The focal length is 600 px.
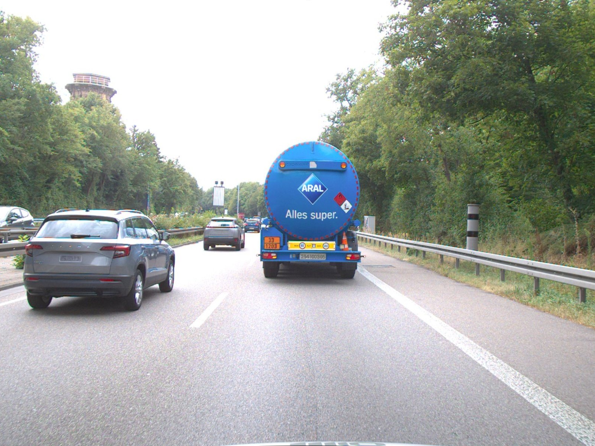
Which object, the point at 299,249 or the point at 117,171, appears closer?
the point at 299,249

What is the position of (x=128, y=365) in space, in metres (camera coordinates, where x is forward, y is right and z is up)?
(6.32, -1.77, -1.43)

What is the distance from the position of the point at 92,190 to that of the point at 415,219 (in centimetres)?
5188

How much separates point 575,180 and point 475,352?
14.4 metres

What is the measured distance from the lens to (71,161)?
63.0 meters

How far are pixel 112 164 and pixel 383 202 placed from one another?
37.4 meters

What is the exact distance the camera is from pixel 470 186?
27.3 metres

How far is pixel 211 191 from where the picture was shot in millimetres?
69727

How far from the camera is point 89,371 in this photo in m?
6.08

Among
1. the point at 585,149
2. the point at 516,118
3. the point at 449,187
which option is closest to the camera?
the point at 585,149

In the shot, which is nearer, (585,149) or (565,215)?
(585,149)

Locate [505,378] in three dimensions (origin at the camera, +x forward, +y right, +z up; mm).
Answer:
(5975, 2078, -1485)

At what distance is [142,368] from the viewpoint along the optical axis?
6196mm

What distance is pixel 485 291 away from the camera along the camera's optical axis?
44.3ft

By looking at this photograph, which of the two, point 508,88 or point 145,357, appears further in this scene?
point 508,88

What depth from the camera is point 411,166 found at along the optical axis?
37.5 metres

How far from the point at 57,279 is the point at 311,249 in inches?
261

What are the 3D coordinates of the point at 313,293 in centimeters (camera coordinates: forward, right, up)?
(1292, 34, -145)

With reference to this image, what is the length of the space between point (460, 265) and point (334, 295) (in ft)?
23.8

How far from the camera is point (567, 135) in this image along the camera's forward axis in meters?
19.0

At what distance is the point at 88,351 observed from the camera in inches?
275

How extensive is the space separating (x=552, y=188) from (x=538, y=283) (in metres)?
8.62

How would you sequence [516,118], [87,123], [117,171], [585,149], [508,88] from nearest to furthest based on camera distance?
[508,88] → [585,149] → [516,118] → [87,123] → [117,171]
